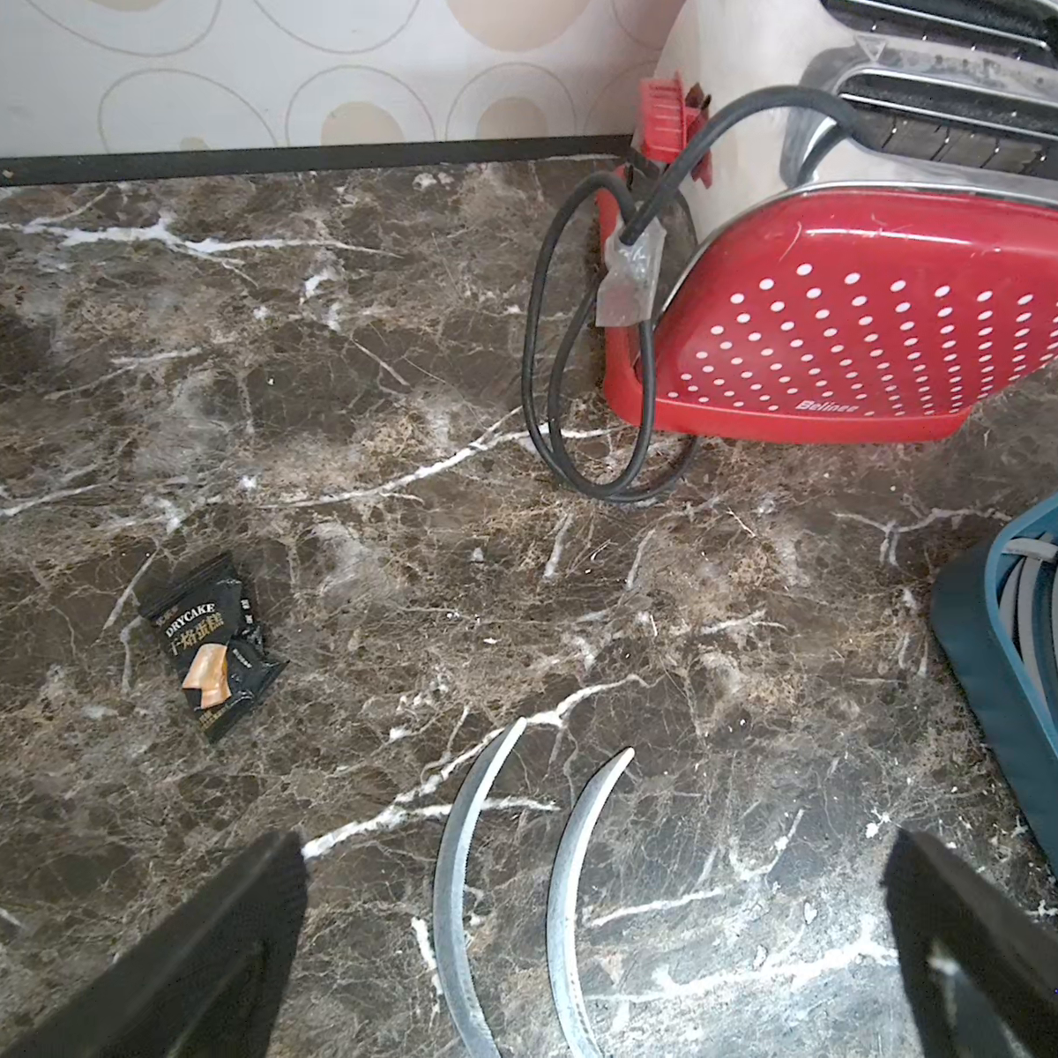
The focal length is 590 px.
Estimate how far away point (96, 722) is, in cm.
30.8
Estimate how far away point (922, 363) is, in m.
0.341
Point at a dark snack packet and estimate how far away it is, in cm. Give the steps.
Pixel: (202, 614)
Edge pixels: (183, 580), (250, 709)
Apparent size = √((250 − 183)² + (709 − 580)²) = 145 px
Actual size ≈ 7.5 cm
Distance = focal length × actual size / apparent size = 590 × 7.5 / 145 = 30.5 cm
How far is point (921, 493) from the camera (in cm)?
45.0
